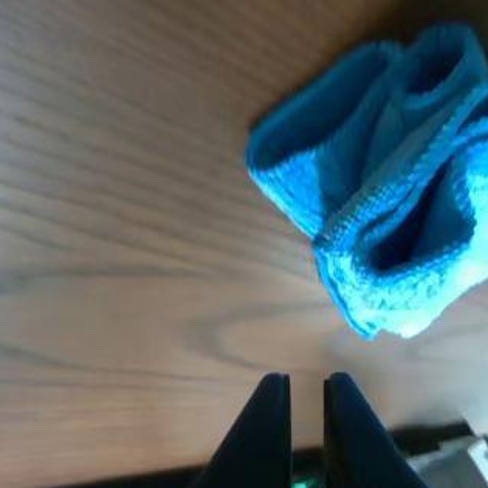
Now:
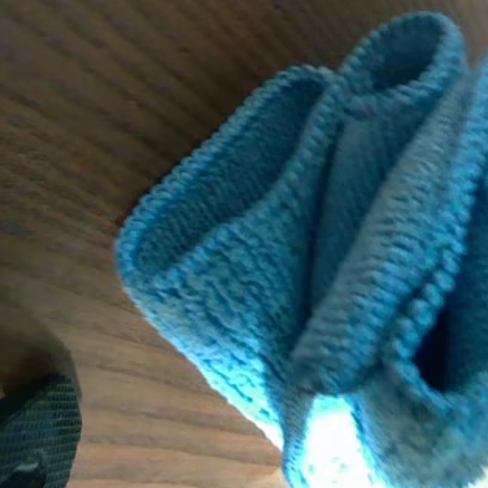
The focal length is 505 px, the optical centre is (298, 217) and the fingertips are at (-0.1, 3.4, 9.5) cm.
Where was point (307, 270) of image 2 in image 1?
[357, 175]
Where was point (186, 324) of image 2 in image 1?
[277, 193]
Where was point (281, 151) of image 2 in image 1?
[351, 100]
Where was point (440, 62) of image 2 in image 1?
[451, 78]
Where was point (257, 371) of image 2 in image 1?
[317, 221]
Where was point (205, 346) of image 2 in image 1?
[288, 206]
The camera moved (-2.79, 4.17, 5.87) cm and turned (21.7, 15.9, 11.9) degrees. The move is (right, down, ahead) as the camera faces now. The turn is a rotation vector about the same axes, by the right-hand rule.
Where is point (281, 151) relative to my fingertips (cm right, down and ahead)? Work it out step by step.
In image 1: (351, 100)
Lens distortion: small
With the camera's turn undone = (351, 100) rotated by (-21.7, -15.9, -11.9) degrees = (204, 300)
Disparity in y = 300 - 151 = 149 px
Pixels from centre = 300 - 217 = 83 px
Depth = (focal length × move down - pixels from centre × move ahead) / disparity = (505 × 4.17 - 83 × 5.87) / 149 = (2105.85 - 487.21) / 149 = 1618.64 / 149 = 10.9 cm
Right of the camera = (x - centre x) × depth / focal length = (281 - 298) × 10.9 / 505 = -0.4 cm
Down from the camera = (y - centre y) × depth / focal length = (151 - 217) × 10.9 / 505 = -1.4 cm
From the fingertips = (right, down, depth) - fingertips = (-0.4, -1.4, 10.9) - (-0.1, 3.4, 9.5) = (-0.3, -4.8, 1.4) cm
Would the fingertips close on that exact spot? no
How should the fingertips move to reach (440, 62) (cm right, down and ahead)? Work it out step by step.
In image 1: (451, 78)
Lens distortion: small
With the camera's turn undone = (451, 78) rotated by (-21.7, -15.9, -11.9) degrees = (293, 262)
Disparity in y = 262 - 62 = 200 px
Pixels from centre = 262 - 217 = 45 px
Depth = (focal length × move down - pixels from centre × move ahead) / disparity = (505 × 4.17 - 45 × 5.87) / 200 = (2105.85 - 264.15) / 200 = 1841.7 / 200 = 9.2 cm
Right of the camera = (x - centre x) × depth / focal length = (440 - 298) × 9.2 / 505 = 2.6 cm
Down from the camera = (y - centre y) × depth / focal length = (62 - 217) × 9.2 / 505 = -2.8 cm
From the fingertips = (right, down, depth) - fingertips = (2.6, -2.8, 9.2) - (-0.1, 3.4, 9.5) = (2.7, -6.2, -0.3) cm
Would the fingertips close on that exact spot? no
